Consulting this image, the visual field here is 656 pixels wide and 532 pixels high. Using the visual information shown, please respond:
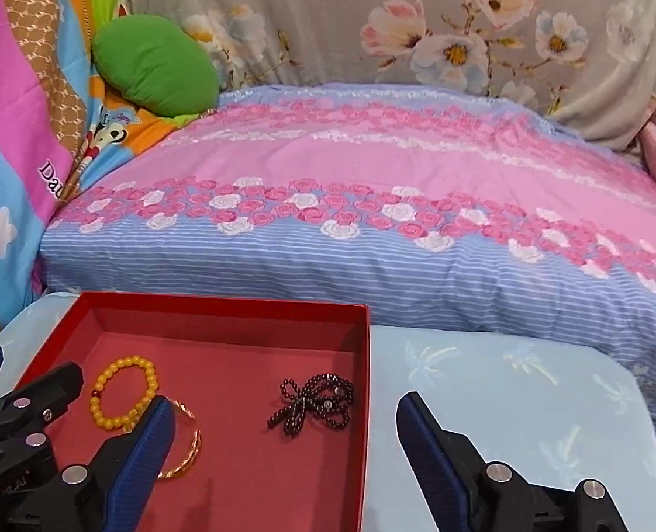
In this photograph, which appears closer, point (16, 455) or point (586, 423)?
point (16, 455)

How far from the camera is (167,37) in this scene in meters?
0.668

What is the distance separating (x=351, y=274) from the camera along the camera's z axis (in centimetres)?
31.8

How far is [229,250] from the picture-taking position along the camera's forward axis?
13.06 inches

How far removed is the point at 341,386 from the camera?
0.239 m

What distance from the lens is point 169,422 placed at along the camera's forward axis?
0.320 ft

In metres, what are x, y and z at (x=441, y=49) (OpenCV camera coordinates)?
(0.319, -0.590, 0.824)

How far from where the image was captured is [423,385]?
0.244 meters

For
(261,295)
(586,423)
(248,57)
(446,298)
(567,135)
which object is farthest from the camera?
(248,57)

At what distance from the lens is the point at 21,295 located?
32.8cm

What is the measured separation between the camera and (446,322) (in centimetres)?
31.4

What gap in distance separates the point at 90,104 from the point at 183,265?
0.455m

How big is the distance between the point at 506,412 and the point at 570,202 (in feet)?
1.254

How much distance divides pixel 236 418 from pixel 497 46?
40.89 inches

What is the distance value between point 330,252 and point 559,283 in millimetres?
223

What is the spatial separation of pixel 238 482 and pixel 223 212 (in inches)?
11.04

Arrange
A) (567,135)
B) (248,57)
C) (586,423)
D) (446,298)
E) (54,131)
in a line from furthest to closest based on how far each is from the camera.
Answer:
(248,57)
(567,135)
(54,131)
(446,298)
(586,423)

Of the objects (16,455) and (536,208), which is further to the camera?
(536,208)

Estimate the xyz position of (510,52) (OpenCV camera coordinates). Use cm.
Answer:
(51.0, -59.1, 77.3)

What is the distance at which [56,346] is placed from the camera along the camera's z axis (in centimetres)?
21.9

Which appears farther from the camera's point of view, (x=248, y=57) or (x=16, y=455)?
(x=248, y=57)

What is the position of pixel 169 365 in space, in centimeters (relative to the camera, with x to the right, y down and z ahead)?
(-12.2, 7.6, 25.5)

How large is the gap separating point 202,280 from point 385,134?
0.448m
